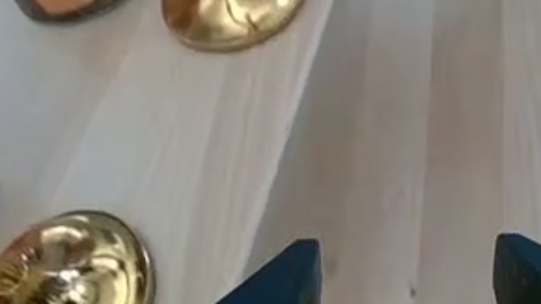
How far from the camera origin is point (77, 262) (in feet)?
0.706

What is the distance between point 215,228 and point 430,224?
0.574 ft

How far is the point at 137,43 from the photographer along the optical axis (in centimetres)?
27.9

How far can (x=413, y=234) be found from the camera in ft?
1.152

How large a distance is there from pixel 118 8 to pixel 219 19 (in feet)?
0.208

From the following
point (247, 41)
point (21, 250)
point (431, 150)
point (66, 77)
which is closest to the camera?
point (21, 250)

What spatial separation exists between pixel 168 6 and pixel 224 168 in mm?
91

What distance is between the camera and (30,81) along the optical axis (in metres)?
0.287

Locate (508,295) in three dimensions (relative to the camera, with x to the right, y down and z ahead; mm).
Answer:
(39, 24, 95)

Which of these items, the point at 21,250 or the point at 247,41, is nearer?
the point at 21,250

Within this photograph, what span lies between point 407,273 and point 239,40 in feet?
0.559

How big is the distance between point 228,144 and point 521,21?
26.7cm

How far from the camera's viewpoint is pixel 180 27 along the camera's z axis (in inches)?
10.60

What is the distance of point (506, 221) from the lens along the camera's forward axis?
0.337 m

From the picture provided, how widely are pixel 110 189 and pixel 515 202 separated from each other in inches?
8.95

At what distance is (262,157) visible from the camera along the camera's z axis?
0.748ft

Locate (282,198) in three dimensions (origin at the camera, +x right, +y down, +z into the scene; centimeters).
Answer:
(0.5, 1.7, 22.8)

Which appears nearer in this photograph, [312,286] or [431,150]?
[312,286]

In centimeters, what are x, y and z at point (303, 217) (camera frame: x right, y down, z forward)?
(2.1, 4.1, 37.9)

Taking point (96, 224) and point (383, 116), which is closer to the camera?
point (96, 224)

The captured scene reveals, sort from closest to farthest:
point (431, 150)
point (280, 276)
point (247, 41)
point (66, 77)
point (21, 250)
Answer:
point (280, 276)
point (21, 250)
point (247, 41)
point (66, 77)
point (431, 150)

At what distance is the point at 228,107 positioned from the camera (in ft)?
0.803

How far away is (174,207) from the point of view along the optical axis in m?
0.228
